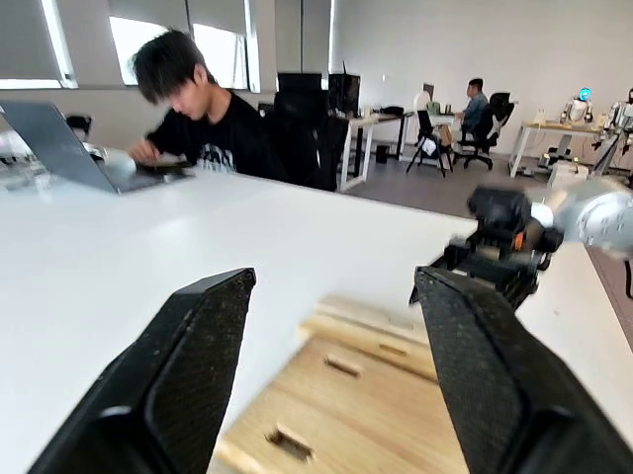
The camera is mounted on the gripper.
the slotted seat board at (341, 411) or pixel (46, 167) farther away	Pixel (46, 167).
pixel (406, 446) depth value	0.23 m.
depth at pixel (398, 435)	0.24 m.
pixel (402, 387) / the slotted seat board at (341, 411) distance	0.06 m.
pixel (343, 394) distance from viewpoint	0.26 m.
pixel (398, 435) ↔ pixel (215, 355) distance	0.22 m.
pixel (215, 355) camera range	0.07 m.
